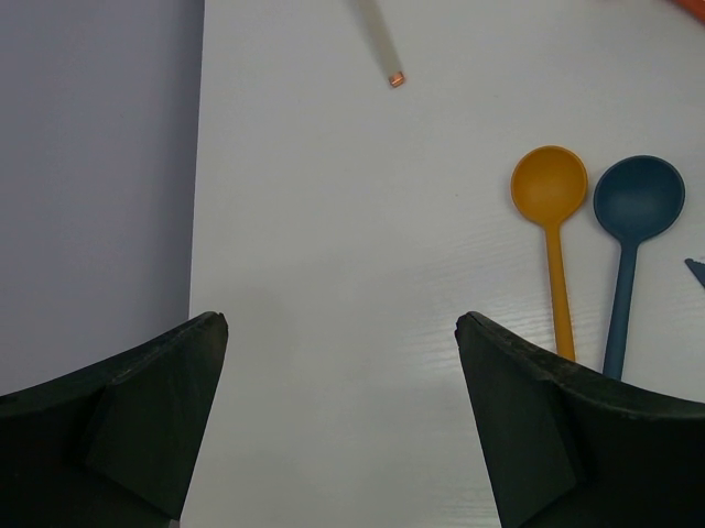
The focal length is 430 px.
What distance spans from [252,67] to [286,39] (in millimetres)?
42

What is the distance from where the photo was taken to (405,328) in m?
0.279

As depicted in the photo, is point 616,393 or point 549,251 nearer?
point 616,393

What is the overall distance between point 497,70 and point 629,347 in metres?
0.197

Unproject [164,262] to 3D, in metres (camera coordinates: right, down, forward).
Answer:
(-0.173, -0.007, 0.389)

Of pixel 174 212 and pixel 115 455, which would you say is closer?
pixel 115 455

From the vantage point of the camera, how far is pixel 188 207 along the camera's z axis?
41.5cm

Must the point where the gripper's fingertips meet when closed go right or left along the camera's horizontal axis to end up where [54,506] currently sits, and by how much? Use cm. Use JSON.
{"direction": "left", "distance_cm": 4.3}

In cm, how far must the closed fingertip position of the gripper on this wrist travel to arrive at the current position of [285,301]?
18.2

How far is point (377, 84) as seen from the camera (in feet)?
1.109

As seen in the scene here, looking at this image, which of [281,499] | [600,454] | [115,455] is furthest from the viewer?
[281,499]

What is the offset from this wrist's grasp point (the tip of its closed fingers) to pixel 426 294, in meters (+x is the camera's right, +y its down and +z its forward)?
(0.052, -0.001, 0.129)

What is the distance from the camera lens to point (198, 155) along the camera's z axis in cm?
40.7

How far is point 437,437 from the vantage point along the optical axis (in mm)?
254

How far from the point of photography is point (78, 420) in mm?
73

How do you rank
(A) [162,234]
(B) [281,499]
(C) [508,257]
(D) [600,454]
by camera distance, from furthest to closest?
(A) [162,234], (B) [281,499], (C) [508,257], (D) [600,454]

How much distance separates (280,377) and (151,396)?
0.219 m

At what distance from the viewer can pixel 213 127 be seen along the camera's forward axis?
0.410m

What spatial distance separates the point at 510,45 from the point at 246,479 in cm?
35.6

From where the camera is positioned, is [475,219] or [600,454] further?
[475,219]

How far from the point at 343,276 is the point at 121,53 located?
0.296 meters

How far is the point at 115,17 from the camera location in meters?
0.386

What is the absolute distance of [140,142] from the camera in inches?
15.28

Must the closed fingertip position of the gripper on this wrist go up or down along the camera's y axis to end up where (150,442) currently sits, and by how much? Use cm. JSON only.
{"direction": "down", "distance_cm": 2.3}

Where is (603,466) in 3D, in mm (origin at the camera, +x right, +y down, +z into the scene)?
(36, 29, 62)

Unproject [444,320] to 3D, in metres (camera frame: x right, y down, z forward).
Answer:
(0.055, 0.031, 0.269)

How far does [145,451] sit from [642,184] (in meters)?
0.257
